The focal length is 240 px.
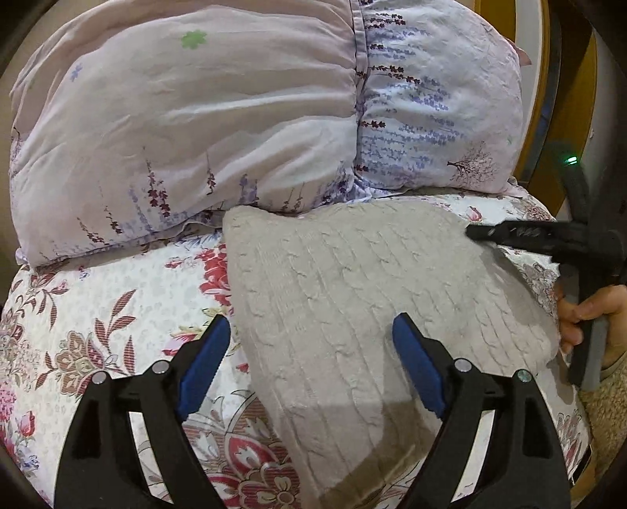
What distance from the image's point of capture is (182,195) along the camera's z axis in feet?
0.684

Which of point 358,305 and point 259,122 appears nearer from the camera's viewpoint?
point 358,305

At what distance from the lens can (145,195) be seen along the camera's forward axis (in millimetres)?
189

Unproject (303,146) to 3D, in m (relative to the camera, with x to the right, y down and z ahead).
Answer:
(-0.009, -0.115, 0.235)

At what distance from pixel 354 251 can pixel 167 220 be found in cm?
19.6

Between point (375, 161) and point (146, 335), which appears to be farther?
point (375, 161)

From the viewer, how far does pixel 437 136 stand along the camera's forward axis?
0.291m

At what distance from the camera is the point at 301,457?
82 millimetres

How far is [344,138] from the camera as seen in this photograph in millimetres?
262

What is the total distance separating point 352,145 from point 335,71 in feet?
0.323

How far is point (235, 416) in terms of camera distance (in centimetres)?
12.7

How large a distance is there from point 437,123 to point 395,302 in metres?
0.293

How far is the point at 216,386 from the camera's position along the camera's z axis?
0.463ft

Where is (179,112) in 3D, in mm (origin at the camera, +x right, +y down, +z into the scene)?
(-117, -126, 160)

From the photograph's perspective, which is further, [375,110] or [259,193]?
[375,110]

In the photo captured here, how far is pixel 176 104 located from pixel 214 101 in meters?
0.036

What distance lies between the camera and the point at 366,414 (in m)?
0.094

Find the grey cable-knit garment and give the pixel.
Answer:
(372, 294)
